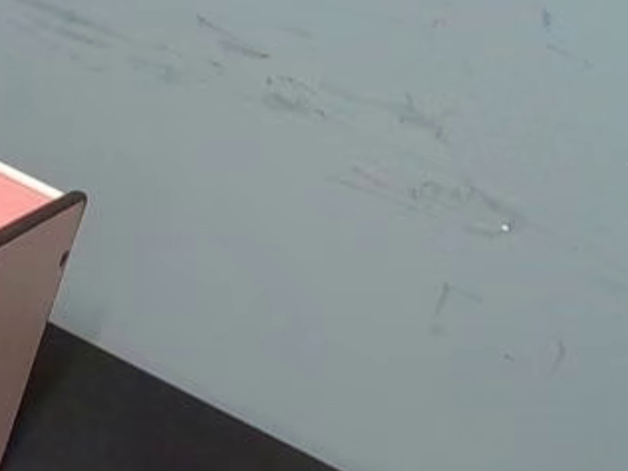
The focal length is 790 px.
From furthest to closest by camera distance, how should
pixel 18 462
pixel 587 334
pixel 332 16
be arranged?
1. pixel 587 334
2. pixel 332 16
3. pixel 18 462

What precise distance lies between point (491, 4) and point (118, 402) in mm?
259

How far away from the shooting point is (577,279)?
395mm

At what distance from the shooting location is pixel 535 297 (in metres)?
0.400

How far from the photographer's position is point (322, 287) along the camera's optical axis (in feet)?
1.358

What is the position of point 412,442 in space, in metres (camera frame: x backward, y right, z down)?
(-0.432, 0.052, 0.113)

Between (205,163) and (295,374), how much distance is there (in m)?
0.125

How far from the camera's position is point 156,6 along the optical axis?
1.268 feet

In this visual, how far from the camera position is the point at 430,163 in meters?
0.389

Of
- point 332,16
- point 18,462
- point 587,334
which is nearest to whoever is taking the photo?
point 18,462

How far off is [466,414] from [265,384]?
4.23 inches

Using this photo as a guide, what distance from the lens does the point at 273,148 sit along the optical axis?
39.7cm

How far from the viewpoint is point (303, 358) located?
427 mm

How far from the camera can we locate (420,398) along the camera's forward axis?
1.391 ft

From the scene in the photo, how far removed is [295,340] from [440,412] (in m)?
0.085

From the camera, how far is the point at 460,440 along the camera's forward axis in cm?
42.7

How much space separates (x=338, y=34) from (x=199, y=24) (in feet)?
0.223

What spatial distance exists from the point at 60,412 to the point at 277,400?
12.5 cm

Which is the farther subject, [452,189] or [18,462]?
[452,189]

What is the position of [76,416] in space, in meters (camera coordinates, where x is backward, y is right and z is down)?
(-0.367, -0.116, 0.089)

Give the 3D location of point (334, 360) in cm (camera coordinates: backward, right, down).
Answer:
(-42.4, 1.0, 6.8)

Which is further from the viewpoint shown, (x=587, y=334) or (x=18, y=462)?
(x=587, y=334)

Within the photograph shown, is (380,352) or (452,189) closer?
(452,189)
